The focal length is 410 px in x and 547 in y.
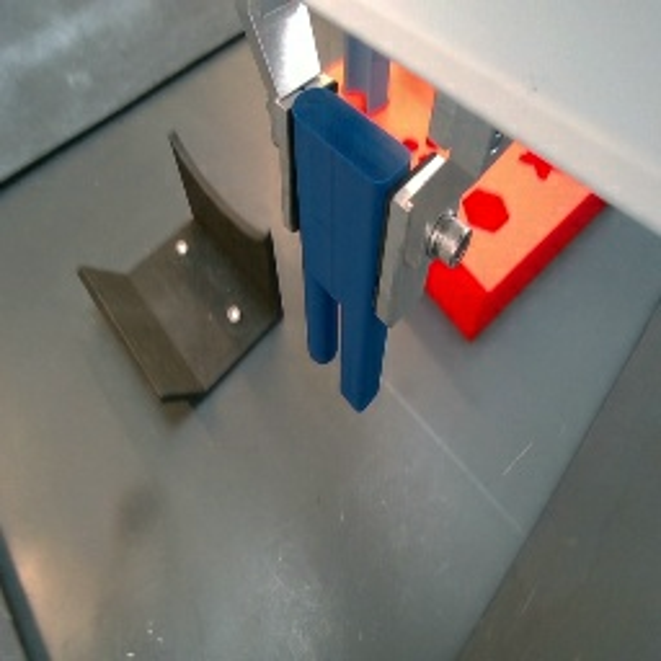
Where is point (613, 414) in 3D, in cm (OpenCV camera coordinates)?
(19.7, 4.1, 27.2)

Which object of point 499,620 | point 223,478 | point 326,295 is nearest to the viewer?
point 326,295

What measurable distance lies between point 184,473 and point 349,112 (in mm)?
226

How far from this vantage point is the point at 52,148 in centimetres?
41.8

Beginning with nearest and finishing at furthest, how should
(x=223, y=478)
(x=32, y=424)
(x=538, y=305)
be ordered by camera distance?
(x=223, y=478)
(x=32, y=424)
(x=538, y=305)

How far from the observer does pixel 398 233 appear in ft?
0.360

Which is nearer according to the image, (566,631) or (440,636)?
(566,631)

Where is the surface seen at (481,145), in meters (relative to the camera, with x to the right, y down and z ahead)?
(0.036, -0.032, 0.092)

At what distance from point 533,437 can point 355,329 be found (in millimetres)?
199

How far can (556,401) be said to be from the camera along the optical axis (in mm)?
293

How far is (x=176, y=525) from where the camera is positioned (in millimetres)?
265

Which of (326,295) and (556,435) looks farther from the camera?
(556,435)

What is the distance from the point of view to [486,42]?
6.8cm

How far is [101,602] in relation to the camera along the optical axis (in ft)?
0.810

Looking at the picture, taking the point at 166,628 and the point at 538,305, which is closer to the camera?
the point at 166,628

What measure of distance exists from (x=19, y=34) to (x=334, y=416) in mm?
429

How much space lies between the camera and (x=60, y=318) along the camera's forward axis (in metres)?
0.337

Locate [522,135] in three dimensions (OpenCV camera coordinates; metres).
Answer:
(0.034, -0.025, 0.069)

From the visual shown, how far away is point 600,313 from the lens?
324 mm

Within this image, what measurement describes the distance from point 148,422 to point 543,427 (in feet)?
0.936

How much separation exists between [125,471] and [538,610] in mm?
265

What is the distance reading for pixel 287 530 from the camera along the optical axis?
26.2cm
